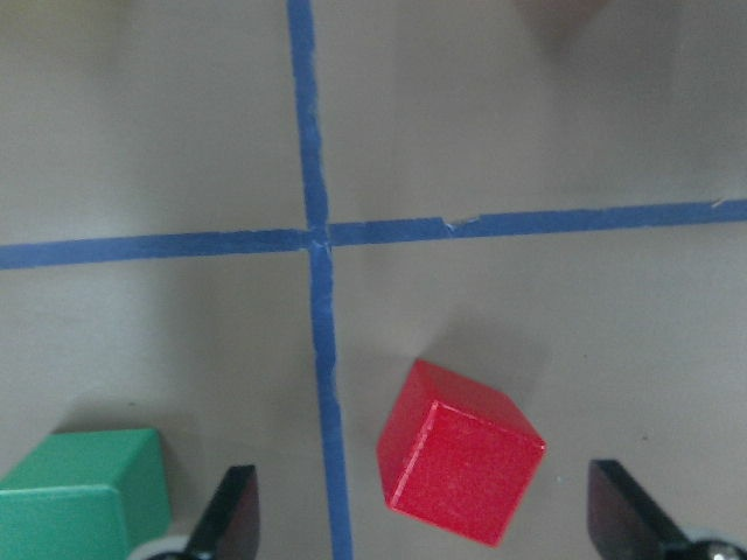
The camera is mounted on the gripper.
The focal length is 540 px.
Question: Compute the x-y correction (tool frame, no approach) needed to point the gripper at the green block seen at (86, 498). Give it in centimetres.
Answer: left: 11.8, down: 2.6

